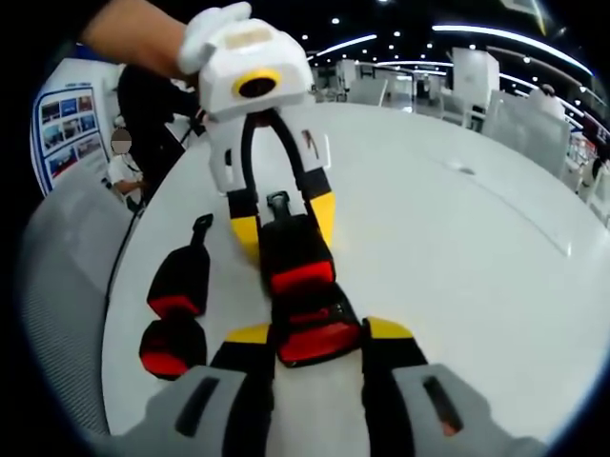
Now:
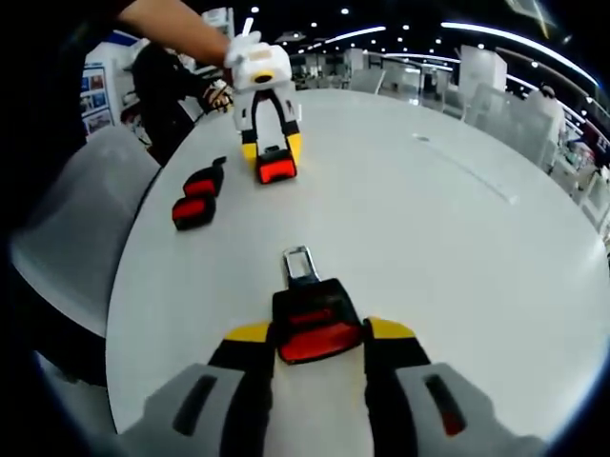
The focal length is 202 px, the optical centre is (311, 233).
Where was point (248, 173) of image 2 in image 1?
[247, 256]
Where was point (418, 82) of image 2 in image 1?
[411, 89]
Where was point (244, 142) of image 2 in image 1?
[234, 213]
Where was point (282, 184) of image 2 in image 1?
hidden
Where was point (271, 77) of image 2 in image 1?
[274, 84]
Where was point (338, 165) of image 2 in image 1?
[389, 236]
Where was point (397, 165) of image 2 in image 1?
[460, 225]
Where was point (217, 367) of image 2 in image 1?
on the gripper
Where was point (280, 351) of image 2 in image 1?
on the gripper
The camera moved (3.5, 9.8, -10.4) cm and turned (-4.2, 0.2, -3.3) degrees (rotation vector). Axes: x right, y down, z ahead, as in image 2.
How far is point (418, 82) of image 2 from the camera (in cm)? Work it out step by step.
In image 1: (411, 89)
Lens distortion: too large to triangulate
Depth ≈ 367.7 cm
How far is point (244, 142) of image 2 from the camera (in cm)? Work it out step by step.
In image 1: (234, 213)
Lens distortion: too large to triangulate
Depth ≈ 25.0 cm
